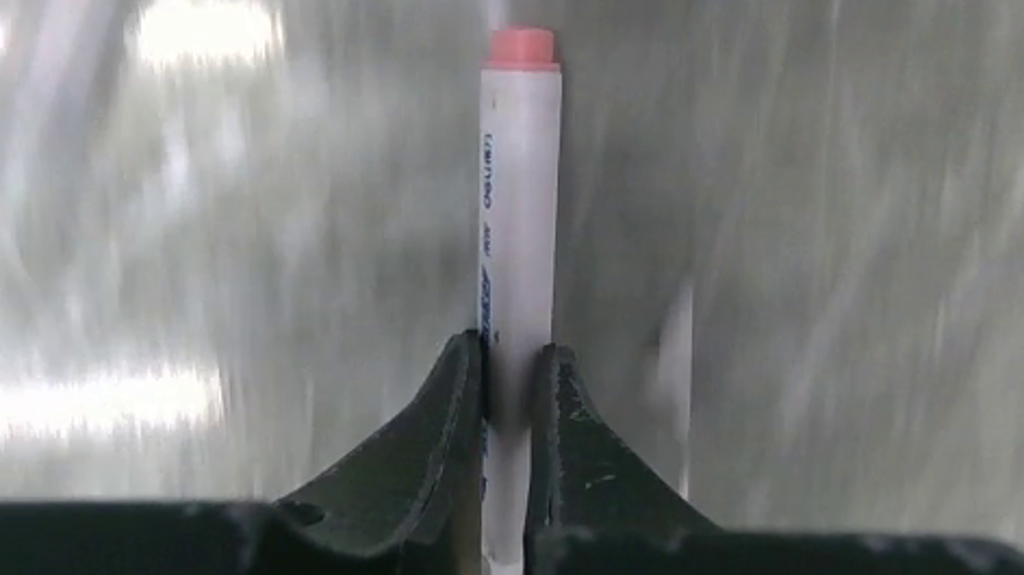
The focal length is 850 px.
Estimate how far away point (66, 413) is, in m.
0.14
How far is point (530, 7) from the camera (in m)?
0.14
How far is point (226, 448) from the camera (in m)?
0.15
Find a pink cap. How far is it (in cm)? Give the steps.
Location: (517, 48)
Endpoints: (491, 48), (554, 48)
Apparent size = 554 − 491 = 63 px
Actual size ≈ 1.0 cm
Depth = focal length × actual size / apparent size = 850 × 1.0 / 63 = 13.5 cm
